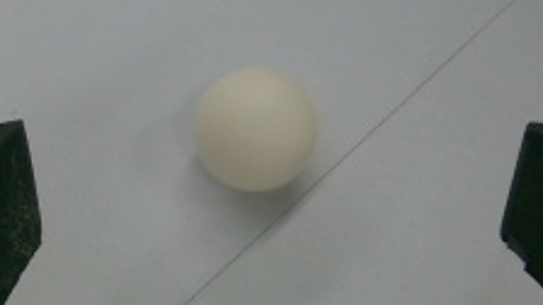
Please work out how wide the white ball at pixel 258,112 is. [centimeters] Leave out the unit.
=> 3.7
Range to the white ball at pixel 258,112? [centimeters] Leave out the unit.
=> 15.5
